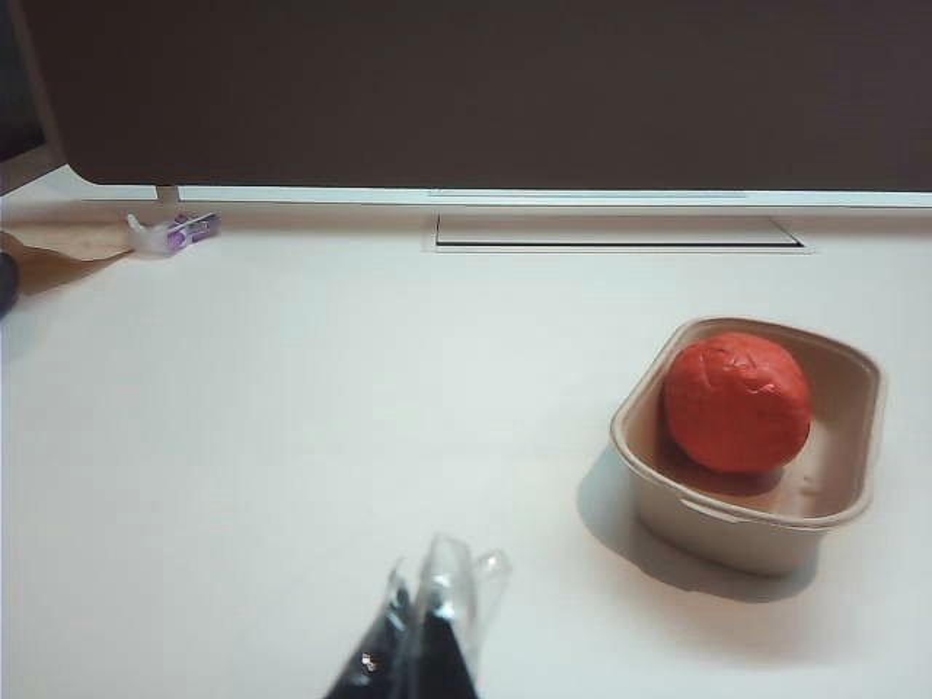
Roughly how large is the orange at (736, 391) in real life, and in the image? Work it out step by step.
Actual span ≈ 7.3 cm
Edges: (736, 332), (736, 474)
Apparent span = 474 - 332 = 142 px
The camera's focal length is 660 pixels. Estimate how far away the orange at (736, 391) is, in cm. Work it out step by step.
Distance from the camera = focal length · actual span / apparent span = 660 · 7.3 / 142 = 33.9 cm
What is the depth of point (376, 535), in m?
0.324
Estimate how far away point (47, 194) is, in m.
0.809
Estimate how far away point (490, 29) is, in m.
0.685
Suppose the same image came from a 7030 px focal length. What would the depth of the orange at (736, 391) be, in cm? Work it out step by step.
Distance from the camera = focal length · actual span / apparent span = 7030 · 7.3 / 142 = 361.4 cm
